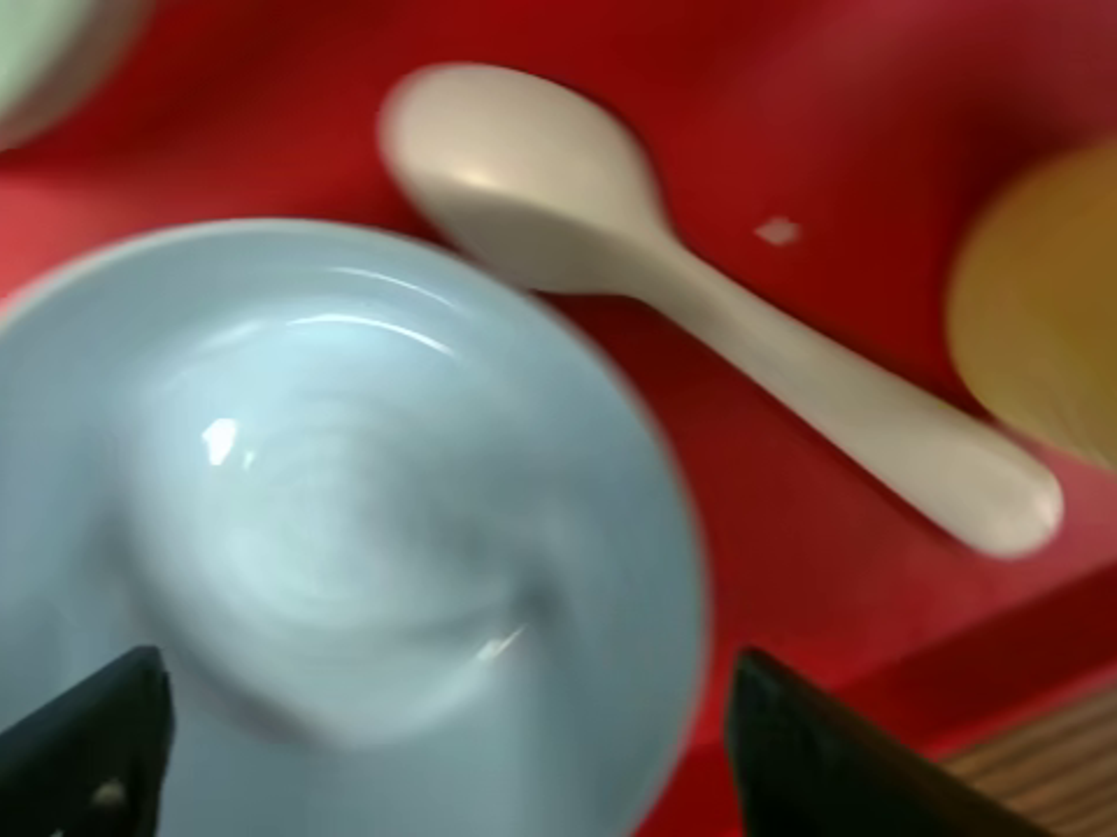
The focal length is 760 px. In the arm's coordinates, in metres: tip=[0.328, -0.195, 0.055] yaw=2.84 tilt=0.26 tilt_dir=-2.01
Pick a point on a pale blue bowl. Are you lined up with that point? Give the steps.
Pale blue bowl: at (271, 454)
Spot straight below the gripper: (440, 540)
Error right in the picture ≈ -0.032 m
Error up in the picture ≈ 0.016 m
Picture right, in the arm's axes = (cos(yaw), sin(yaw)) = (cos(2.84), sin(2.84)) = (-0.955, 0.297)
Picture up, in the arm's axes = (-sin(yaw), cos(yaw)) = (-0.297, -0.955)
Move = error right × picture right + error up × picture up = -0.032 × (-0.955, 0.297) + 0.016 × (-0.297, -0.955) = (0.026, -0.025) m
New position = tip + move = (0.328, -0.195) + (0.026, -0.025) = (0.354, -0.220) m
Distance to move = √(0.026² + (-0.025)²) = 0.036 m
Lined up (within 0.02 m)? 0.036 ≥ 0.02, so no
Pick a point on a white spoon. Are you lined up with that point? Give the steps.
White spoon: at (517, 163)
Spot straight below the gripper: (440, 540)
Error right in the picture ≈ 0.012 m
Error up in the picture ≈ 0.070 m
Picture right, in the arm's axes = (cos(yaw), sin(yaw)) = (cos(2.84), sin(2.84)) = (-0.955, 0.297)
Picture up, in the arm's axes = (-sin(yaw), cos(yaw)) = (-0.297, -0.955)
Move = error right × picture right + error up × picture up = 0.012 × (-0.955, 0.297) + 0.070 × (-0.297, -0.955) = (-0.032, -0.063) m
New position = tip + move = (0.328, -0.195) + (-0.032, -0.063) = (0.296, -0.258) m
Distance to move = √((-0.032)² + (-0.063)²) = 0.071 m
Lined up (within 0.02 m)? 0.071 ≥ 0.02, so no
